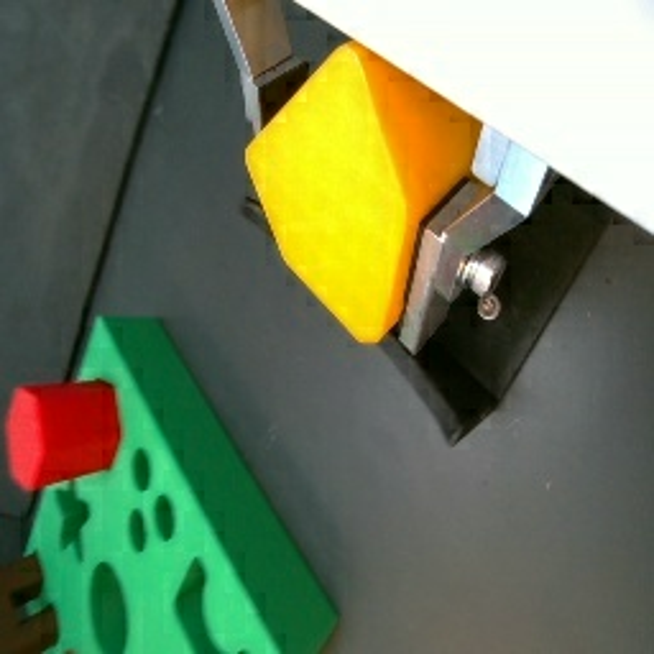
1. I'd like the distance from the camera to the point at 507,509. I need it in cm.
19.0 cm
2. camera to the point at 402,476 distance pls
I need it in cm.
21.9 cm
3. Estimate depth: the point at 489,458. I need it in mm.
194 mm
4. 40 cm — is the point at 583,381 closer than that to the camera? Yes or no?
Yes
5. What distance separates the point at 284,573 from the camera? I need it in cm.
23.7 cm
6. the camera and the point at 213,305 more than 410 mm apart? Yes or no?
No
